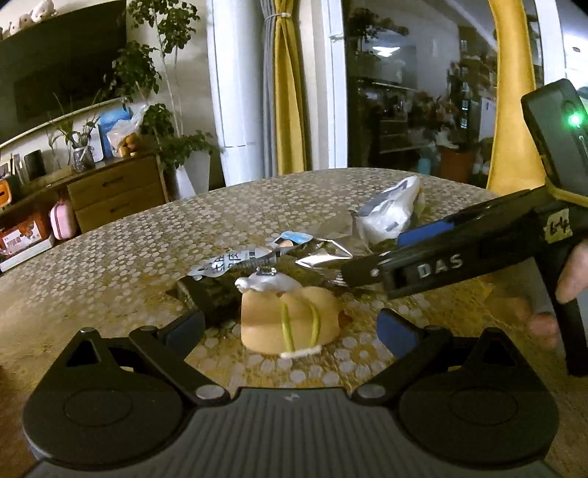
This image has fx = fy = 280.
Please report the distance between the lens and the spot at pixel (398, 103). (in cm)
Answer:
210 cm, roughly.
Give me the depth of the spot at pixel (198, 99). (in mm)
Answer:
Close to 1426 mm.
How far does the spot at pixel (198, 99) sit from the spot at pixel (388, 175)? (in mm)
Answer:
It comes to 1370 mm.
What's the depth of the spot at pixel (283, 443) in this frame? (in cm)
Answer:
It's 5 cm away.
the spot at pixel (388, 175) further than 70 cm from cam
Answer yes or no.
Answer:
No
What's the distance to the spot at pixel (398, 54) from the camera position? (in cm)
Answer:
It's about 181 cm away.
